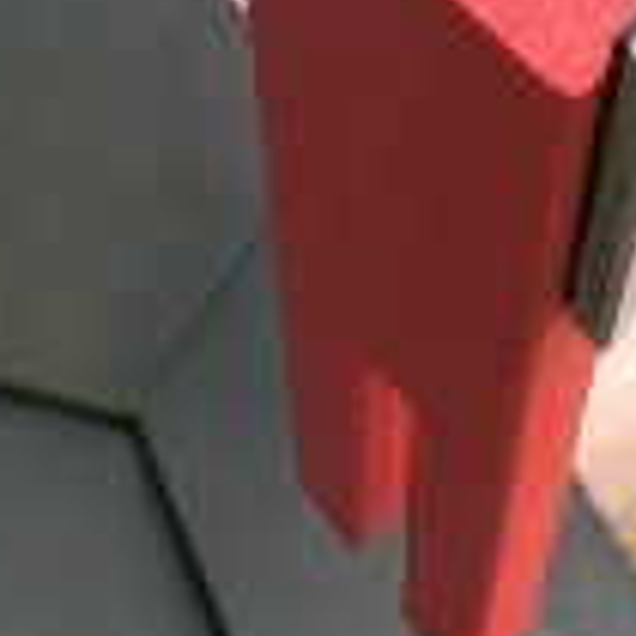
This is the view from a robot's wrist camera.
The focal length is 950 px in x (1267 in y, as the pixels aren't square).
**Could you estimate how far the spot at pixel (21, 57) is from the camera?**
18.6 in

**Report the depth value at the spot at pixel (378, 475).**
8.9 in

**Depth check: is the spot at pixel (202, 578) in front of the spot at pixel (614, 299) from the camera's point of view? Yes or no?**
No

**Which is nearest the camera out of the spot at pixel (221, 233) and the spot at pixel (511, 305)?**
The spot at pixel (511, 305)

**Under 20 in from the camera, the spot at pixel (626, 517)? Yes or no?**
No

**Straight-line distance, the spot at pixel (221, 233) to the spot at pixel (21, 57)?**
6.0 in

